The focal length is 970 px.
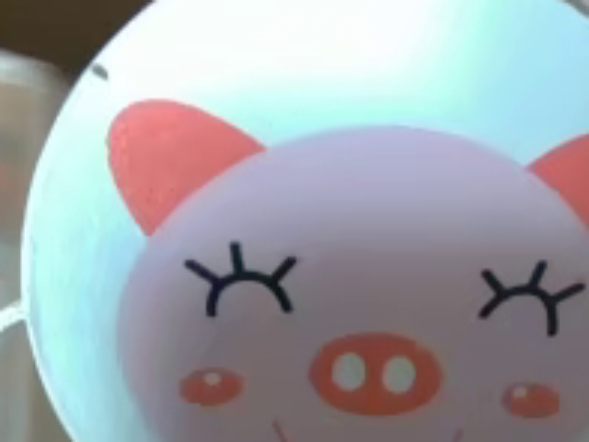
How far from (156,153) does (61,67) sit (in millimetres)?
209

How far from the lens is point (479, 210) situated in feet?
0.24

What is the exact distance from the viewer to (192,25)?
7.7 cm

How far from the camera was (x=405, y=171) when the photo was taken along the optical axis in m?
0.07

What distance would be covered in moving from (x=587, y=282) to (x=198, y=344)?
31 millimetres

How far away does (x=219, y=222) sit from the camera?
74 millimetres

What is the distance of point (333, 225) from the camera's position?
0.240 ft

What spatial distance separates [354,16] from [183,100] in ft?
0.05

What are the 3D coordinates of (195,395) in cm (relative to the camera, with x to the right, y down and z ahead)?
(-0.8, 1.4, 7.7)

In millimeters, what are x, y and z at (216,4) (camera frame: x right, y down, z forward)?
(-6, -16, 78)

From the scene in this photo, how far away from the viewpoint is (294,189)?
0.241 ft

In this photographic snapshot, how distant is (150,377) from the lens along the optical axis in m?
0.08

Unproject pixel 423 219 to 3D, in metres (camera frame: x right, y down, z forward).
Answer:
(0.010, 0.000, 0.073)

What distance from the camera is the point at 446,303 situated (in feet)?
0.24

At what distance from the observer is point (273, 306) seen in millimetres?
74

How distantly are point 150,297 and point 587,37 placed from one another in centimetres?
3.9
